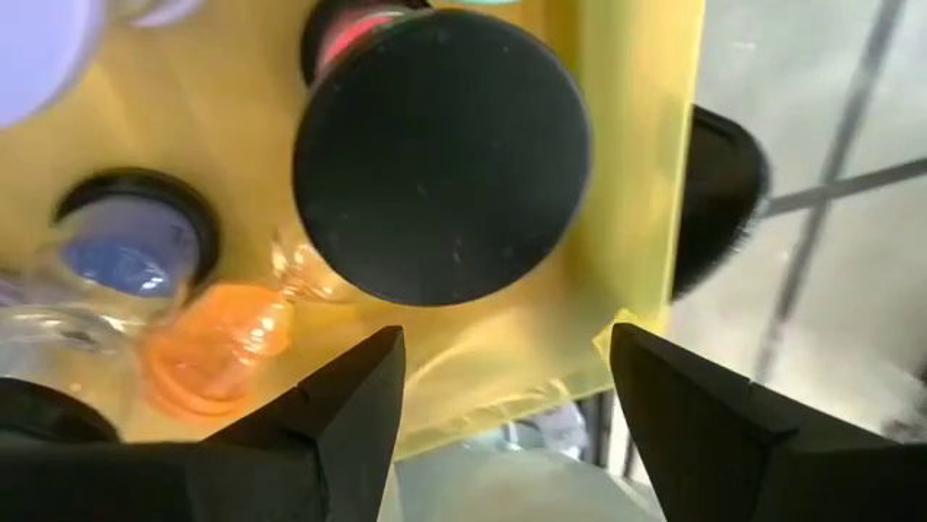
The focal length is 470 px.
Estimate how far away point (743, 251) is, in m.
1.580
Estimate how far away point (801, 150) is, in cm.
139.8
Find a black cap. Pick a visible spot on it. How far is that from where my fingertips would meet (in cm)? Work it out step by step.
Where the fingertips would meet: at (517, 340), depth ≈ 10.9 cm
Black cap: at (442, 161), depth ≈ 6.7 cm
Ahead = object depth − fingertip depth = 6.7 − 10.9 = -4.2 cm
Right of the fingertips ≈ -1.5 cm
Down from the fingertips ≈ -3.3 cm
Distance = √(ahead² + right² + down²) = √((-4.2)² + (-1.5)² + (-3.3)²) = 5.5 cm
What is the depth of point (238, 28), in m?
0.134
